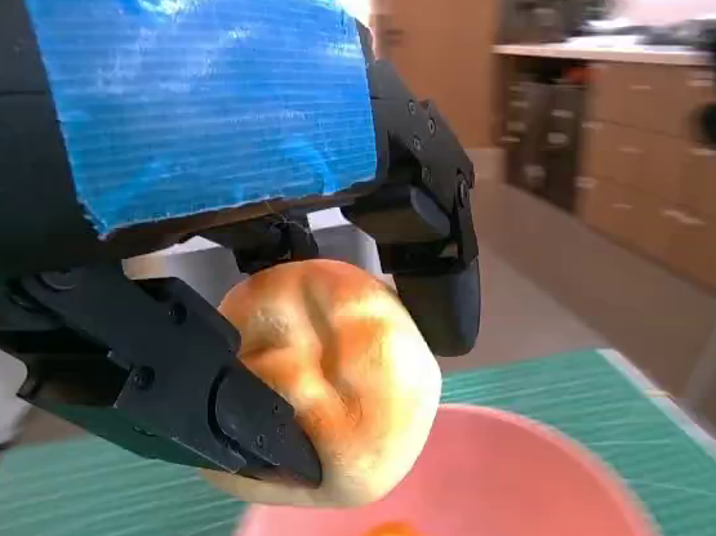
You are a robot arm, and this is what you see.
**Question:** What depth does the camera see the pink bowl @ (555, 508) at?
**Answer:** 28.7 centimeters.

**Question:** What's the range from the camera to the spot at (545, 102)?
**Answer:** 278.4 centimeters.

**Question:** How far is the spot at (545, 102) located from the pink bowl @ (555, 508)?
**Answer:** 286.6 centimeters.

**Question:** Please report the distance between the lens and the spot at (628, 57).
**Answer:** 216.5 centimeters.

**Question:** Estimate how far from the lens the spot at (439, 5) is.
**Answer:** 314.1 centimeters.

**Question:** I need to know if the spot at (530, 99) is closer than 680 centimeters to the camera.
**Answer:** Yes.

